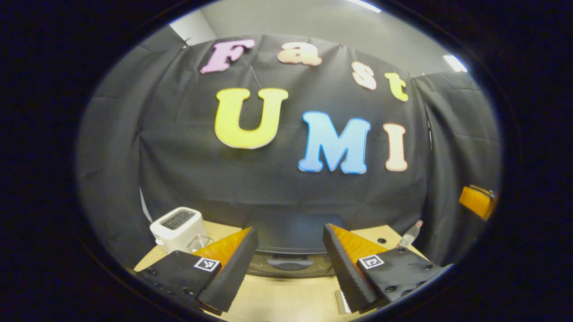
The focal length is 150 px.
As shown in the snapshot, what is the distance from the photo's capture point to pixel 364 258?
0.065 m

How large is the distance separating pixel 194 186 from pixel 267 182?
12.40 inches

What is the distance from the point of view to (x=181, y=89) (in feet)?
1.444

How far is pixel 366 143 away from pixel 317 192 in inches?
11.19

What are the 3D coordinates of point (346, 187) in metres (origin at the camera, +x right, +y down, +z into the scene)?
(0.221, 0.098, 0.498)

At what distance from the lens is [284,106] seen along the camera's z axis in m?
0.470

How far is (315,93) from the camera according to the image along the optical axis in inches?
18.35

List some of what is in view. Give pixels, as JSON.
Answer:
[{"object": "handle", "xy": [290, 263]}, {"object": "small bottle", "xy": [411, 233]}, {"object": "white toaster", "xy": [179, 228]}, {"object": "black electric oven", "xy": [291, 243]}]

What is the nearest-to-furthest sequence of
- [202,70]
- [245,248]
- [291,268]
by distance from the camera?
[245,248]
[291,268]
[202,70]

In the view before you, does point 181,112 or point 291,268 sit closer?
point 291,268

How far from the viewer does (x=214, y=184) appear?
489 millimetres

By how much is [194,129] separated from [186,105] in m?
0.151

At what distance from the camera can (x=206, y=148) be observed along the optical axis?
1.523ft

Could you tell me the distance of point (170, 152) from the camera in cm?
46.9

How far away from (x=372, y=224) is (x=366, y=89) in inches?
27.13

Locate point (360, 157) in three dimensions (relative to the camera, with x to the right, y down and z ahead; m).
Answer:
(0.272, -0.027, 0.484)

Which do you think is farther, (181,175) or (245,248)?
(181,175)

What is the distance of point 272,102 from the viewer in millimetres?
456
